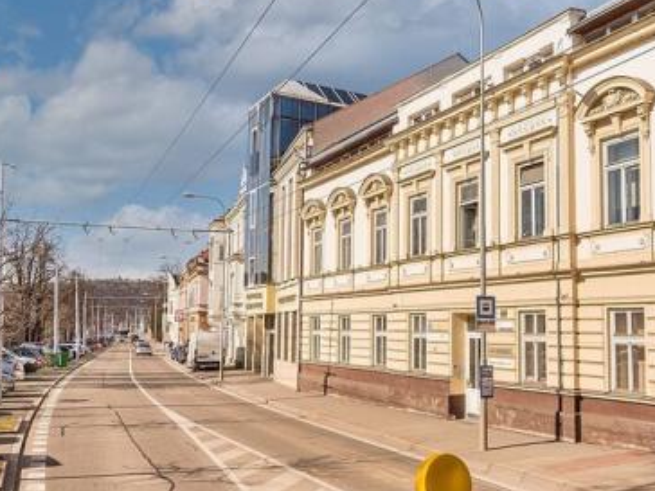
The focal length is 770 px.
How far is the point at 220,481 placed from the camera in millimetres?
12969

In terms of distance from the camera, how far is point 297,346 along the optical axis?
111ft

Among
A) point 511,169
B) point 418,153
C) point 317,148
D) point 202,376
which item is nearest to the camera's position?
point 511,169

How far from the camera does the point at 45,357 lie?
60375 millimetres

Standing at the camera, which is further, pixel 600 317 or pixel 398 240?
pixel 398 240

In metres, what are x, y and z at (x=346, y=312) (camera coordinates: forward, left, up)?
(29.01, -0.75, -2.48)

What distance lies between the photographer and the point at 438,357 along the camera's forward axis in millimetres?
22049

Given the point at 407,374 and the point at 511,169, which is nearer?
the point at 511,169

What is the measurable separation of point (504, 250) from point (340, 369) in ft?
37.7

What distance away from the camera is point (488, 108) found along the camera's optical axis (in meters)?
19.7

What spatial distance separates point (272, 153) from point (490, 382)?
28.8 m

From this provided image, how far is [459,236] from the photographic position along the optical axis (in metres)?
21.3

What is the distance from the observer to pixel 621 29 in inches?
594

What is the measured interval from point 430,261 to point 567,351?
6.96m

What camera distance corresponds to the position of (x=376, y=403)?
25439mm

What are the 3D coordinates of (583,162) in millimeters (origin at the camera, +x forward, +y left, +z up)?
(16358, -5601, 1818)

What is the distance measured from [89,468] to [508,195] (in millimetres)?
11084

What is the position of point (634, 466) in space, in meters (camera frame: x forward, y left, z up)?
(12.67, -5.25, -3.81)

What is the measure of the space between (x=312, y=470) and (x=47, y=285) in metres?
59.9

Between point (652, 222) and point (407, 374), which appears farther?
point (407, 374)

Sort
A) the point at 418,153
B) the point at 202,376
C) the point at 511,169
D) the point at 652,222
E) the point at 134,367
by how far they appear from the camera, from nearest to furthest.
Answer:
the point at 652,222 < the point at 511,169 < the point at 418,153 < the point at 202,376 < the point at 134,367

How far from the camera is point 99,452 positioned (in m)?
16.5

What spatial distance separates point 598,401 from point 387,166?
41.2 feet
